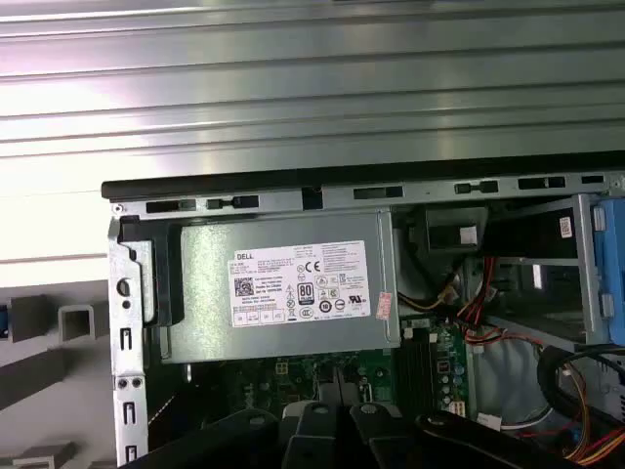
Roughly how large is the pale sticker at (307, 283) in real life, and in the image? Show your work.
Physical span ≈ 7.7 cm
Edge pixels: (230, 290), (367, 278)
Apparent span = √((367 - 230)² + (290 - 278)²) = 138 px
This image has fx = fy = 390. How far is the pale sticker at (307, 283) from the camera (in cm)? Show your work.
Distance = focal length × physical span / apparent span = 390 × 7.7 / 138 = 21.8 cm
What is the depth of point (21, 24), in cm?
38.0
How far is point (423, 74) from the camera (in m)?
0.383
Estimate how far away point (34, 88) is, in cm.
37.7
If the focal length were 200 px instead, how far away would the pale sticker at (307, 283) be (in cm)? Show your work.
Distance = focal length × physical span / apparent span = 200 × 7.7 / 138 = 11.2 cm
